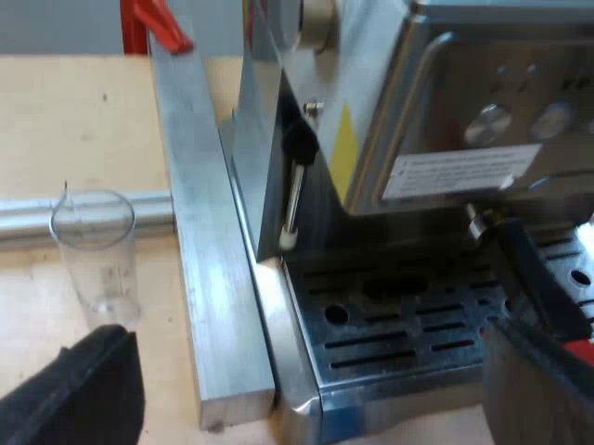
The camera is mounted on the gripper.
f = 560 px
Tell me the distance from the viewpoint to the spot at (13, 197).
~20.0in
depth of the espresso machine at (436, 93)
~8.1in
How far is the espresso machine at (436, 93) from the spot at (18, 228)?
~14.9in
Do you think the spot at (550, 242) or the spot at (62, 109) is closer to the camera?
the spot at (550, 242)
